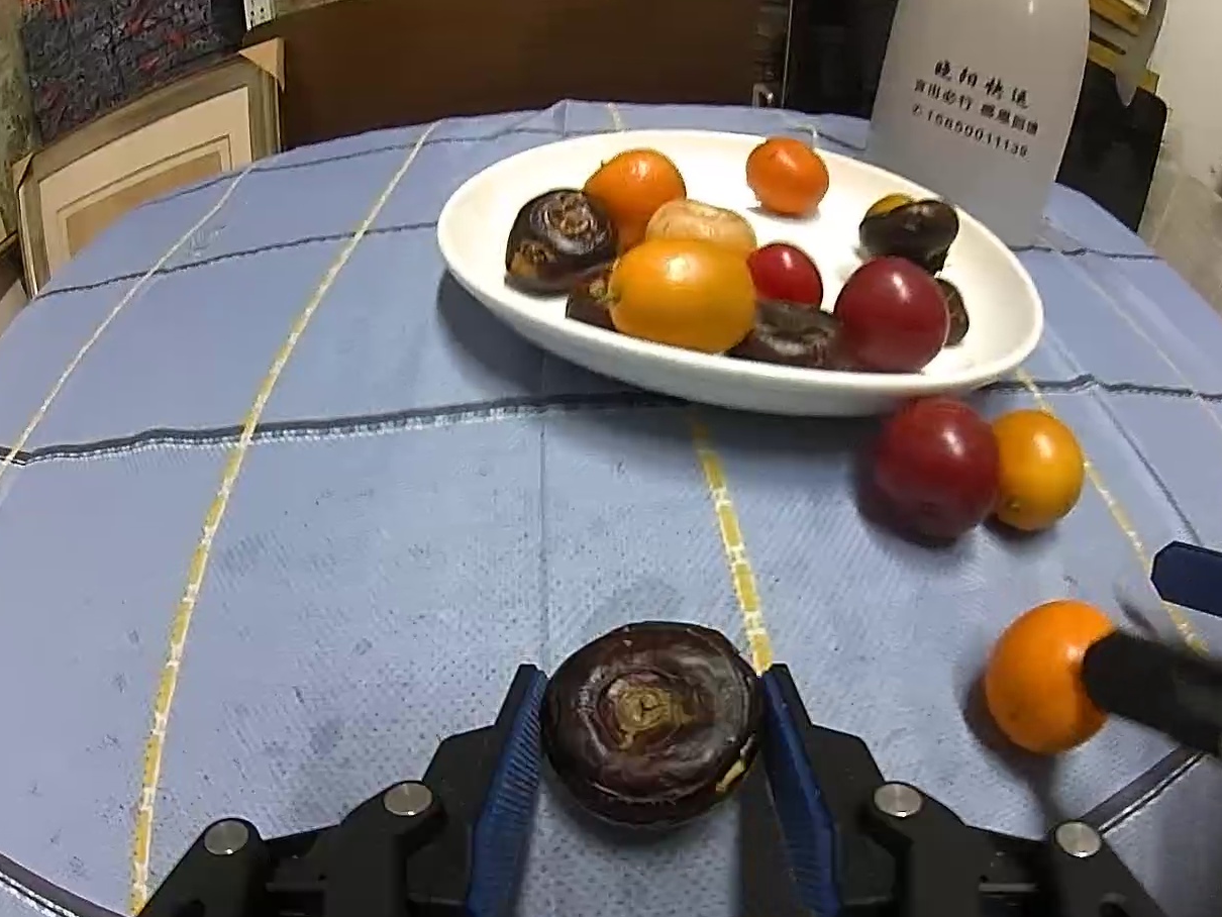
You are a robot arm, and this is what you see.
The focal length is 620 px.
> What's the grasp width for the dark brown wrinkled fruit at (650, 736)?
1.6 inches
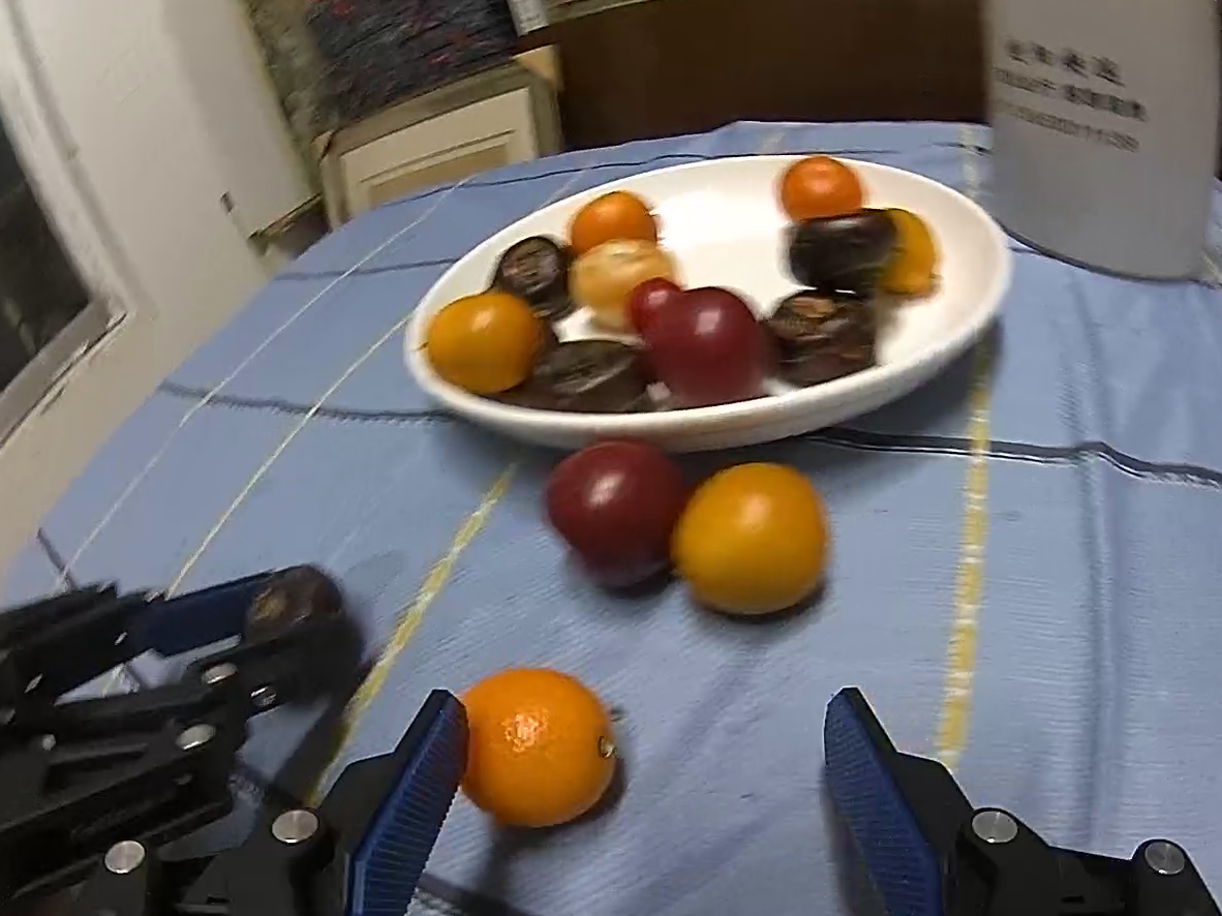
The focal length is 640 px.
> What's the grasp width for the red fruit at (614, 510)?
1.4 inches
